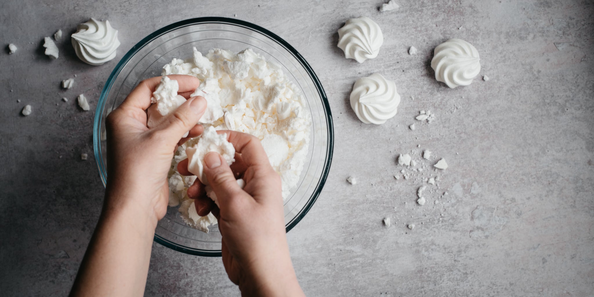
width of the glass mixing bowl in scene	0.251 meters.
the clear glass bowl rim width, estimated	0.243 meters.
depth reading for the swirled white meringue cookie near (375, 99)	0.445 meters.
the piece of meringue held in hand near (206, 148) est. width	0.044 meters.
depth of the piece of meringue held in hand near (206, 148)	0.326 meters.
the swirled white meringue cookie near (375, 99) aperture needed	0.055 meters.
